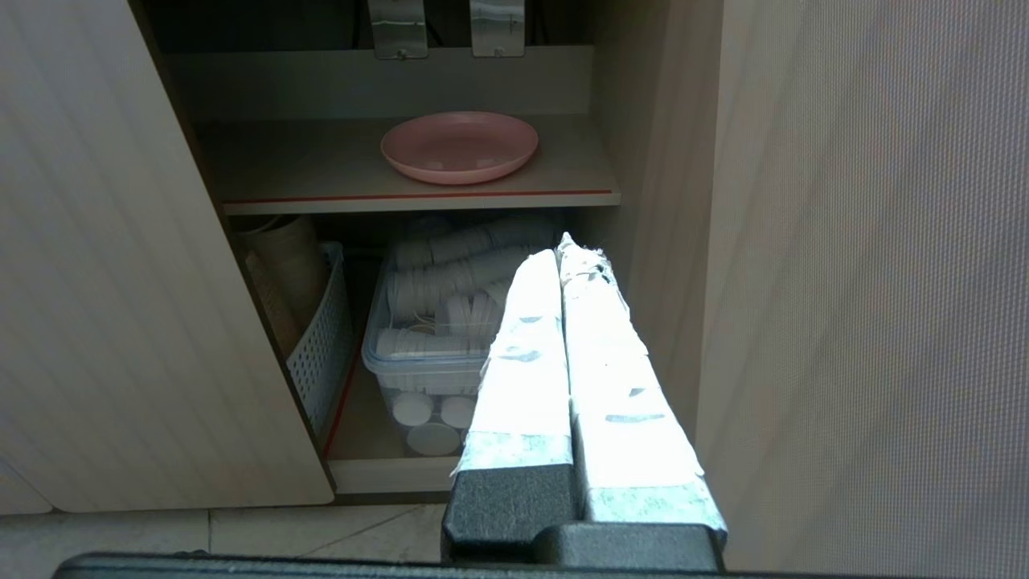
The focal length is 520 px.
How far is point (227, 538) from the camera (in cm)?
79.0
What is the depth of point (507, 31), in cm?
72.9
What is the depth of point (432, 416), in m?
0.758
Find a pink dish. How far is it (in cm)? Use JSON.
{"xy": [448, 147], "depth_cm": 69.8}
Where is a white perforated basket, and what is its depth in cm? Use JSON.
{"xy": [319, 360], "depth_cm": 81.3}
